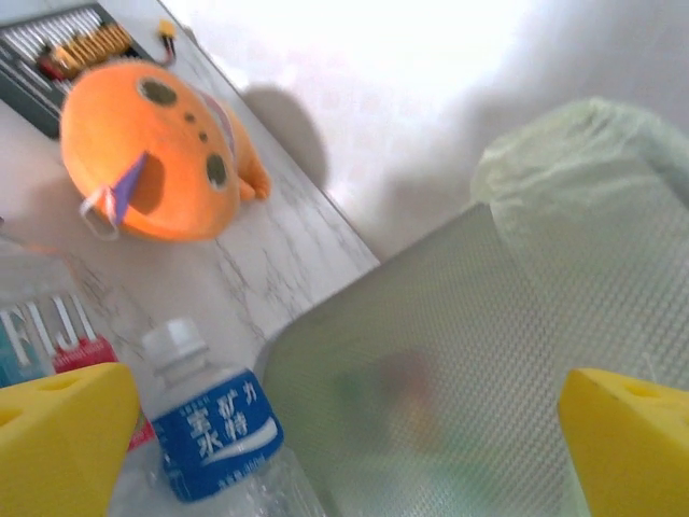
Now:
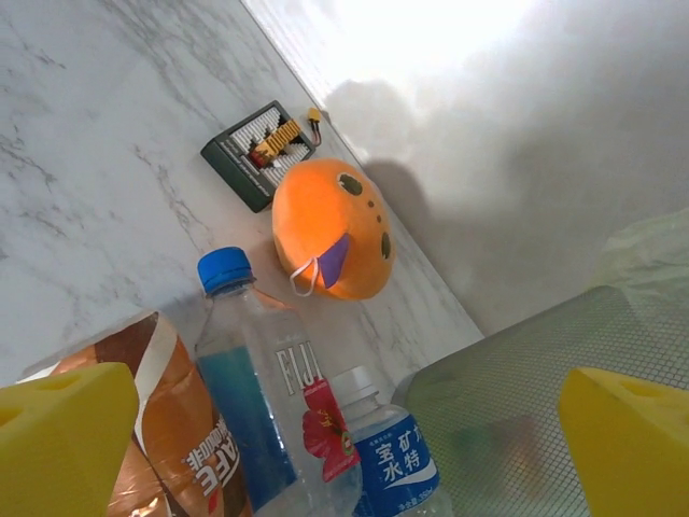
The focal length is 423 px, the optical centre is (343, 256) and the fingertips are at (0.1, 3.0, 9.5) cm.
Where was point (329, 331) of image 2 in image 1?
[172, 283]
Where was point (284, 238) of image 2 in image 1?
[68, 163]
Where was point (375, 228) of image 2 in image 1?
[195, 148]
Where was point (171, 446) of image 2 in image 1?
out of view
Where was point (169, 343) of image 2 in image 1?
out of view
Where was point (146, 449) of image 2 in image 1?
out of view
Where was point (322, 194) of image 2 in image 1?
[114, 105]
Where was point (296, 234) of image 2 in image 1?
[80, 156]
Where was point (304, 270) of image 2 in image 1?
[95, 204]
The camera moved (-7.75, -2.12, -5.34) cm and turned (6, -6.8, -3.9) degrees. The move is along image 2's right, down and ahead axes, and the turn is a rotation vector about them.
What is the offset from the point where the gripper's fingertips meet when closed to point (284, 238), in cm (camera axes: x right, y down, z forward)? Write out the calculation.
Same point in image 1: (68, 163)
Lens distortion: small
Corrected for the turn = (68, 163) rotated by (-6, 6.8, 3.9) degrees = (144, 198)
Parallax in x = 144 − 284 = -140 px
Pixels from centre = 144 − 343 = -199 px
Depth = (focal length × move right − pixels from centre × move ahead) / parallax = (423 × (-7.75) − (-199) × (-5.34)) / (-140) = (-3278.25 − 1062.66) / (-140) = -4340.91 / (-140) = 31.0 cm
Right of the camera = (x − centre x) × depth / focal length = (284 − 343) × 31.0 / 423 = -4.3 cm
Down from the camera = (y − centre y) × depth / focal length = (238 − 256) × 31.0 / 423 = -1.3 cm
Offset = (right, down, depth) − fingertips = (-4.3, -1.3, 31.0) − (0.1, 3.0, 9.5) = (-4.4, -4.3, 21.5) cm
Between the fingers? no
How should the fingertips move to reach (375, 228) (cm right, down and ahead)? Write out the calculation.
Same point in image 1: (195, 148)
Lens distortion: small
Corrected for the turn = (195, 148) rotated by (-6, 6.8, 3.9) degrees = (258, 189)
Parallax in x = 258 − 375 = -117 px
Pixels from centre = 258 − 343 = -85 px
Depth = (focal length × move right − pixels from centre × move ahead) / parallax = (423 × (-7.75) − (-85) × (-5.34)) / (-117) = (-3278.25 − 453.9) / (-117) = -3732.15 / (-117) = 31.9 cm
Right of the camera = (x − centre x) × depth / focal length = (375 − 343) × 31.9 / 423 = 2.4 cm
Down from the camera = (y − centre y) × depth / focal length = (228 − 256) × 31.9 / 423 = -2.1 cm
Offset = (right, down, depth) − fingertips = (2.4, -2.1, 31.9) − (0.1, 3.0, 9.5) = (2.3, -5.1, 22.4) cm
Between the fingers? no
